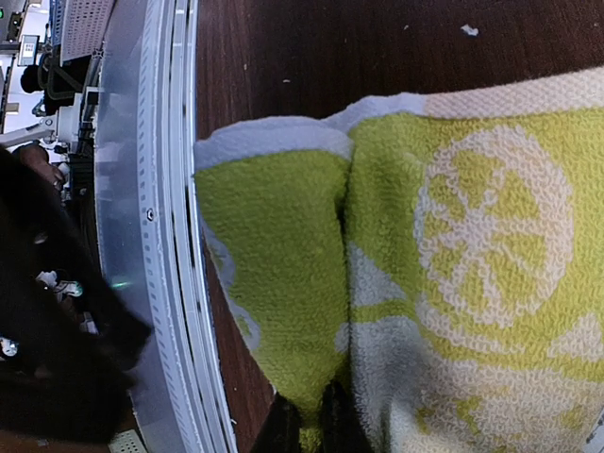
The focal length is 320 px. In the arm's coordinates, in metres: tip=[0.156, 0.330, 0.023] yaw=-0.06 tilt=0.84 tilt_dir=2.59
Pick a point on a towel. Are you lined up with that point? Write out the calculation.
Towel: at (406, 243)
Going straight down, the gripper lands at: (345, 376)
Error right in the image ≈ 0.029 m
Error up in the image ≈ 0.051 m
Image right, in the arm's axes = (cos(yaw), sin(yaw)) = (cos(-0.06), sin(-0.06)) = (0.998, -0.060)
Image up, in the arm's axes = (-sin(yaw), cos(yaw)) = (0.060, 0.998)
Move = error right × image right + error up × image up = 0.029 × (0.998, -0.060) + 0.051 × (0.060, 0.998) = (0.032, 0.049) m
Goal = tip + move = (0.156, 0.330) + (0.032, 0.049) = (0.188, 0.379) m
Length of the move = √(0.032² + 0.049²) = 0.059 m
Lined up (within 0.02 m)? 0.059 ≥ 0.02, so no
